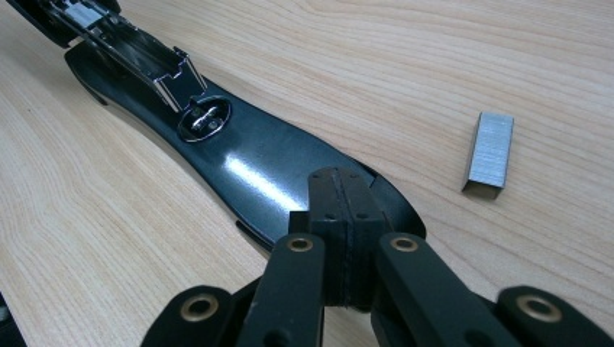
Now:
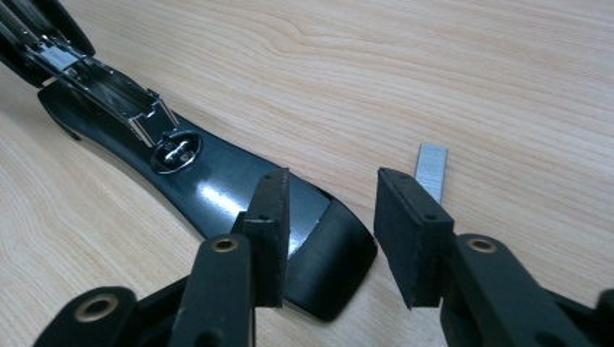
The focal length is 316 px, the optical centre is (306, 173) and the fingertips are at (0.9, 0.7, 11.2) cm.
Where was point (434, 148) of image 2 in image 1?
[498, 118]
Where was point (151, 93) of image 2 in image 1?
[178, 51]
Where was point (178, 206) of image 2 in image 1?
[207, 177]
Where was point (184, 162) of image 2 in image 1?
[212, 130]
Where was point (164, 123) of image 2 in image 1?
[191, 86]
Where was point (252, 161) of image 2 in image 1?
[287, 130]
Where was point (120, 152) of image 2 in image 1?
[147, 118]
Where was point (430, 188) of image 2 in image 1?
[493, 163]
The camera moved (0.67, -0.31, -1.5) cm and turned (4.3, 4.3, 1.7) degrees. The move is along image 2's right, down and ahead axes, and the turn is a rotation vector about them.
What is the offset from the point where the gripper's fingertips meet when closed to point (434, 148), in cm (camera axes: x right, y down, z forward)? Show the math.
In image 1: (498, 118)
Lens distortion: small
Corrected for the turn = (498, 118) rotated by (-4.3, -4.3, -1.7) degrees = (464, 139)
Parallax in x = 464 − 434 = 30 px
Pixels from centre = 464 − 306 = 158 px
Depth = (focal length × move right − pixels from centre × move ahead) ÷ parallax = (316 × 0.67 − 158 × (-1.5)) ÷ 30 = (211.72 − (-237)) ÷ 30 = 448.72 ÷ 30 = 15.0 cm
Right of the camera = (x − centre x) × depth ÷ focal length = (434 − 306) × 15.0 ÷ 316 = 6.1 cm
Down from the camera = (y − centre y) × depth ÷ focal length = (148 − 173) × 15.0 ÷ 316 = -1.2 cm
From the fingertips = (right, down, depth) − fingertips = (6.1, -1.2, 15.0) − (0.9, 0.7, 11.2) = (5.2, -1.9, 3.8) cm
Between the fingers? no
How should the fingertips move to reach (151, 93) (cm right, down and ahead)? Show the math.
In image 1: (178, 51)
Lens distortion: small
Corrected for the turn = (178, 51) rotated by (-4.3, -4.3, -1.7) degrees = (150, 78)
Parallax in y = 78 − 93 = -15 px
Pixels from centre = 78 − 173 = -95 px
Depth = (focal length × move down − pixels from centre × move ahead) ÷ parallax = (316 × (-0.31) − (-95) × (-1.5)) ÷ (-15) = (-97.96 − 142.5) ÷ (-15) = -240.46 ÷ (-15) = 16.0 cm
Right of the camera = (x − centre x) × depth ÷ focal length = (151 − 306) × 16.0 ÷ 316 = -7.8 cm
Down from the camera = (y − centre y) × depth ÷ focal length = (93 − 173) × 16.0 ÷ 316 = -4.1 cm
From the fingertips = (right, down, depth) − fingertips = (-7.8, -4.1, 16.0) − (0.9, 0.7, 11.2) = (-8.7, -4.8, 4.8) cm
Between the fingers? no
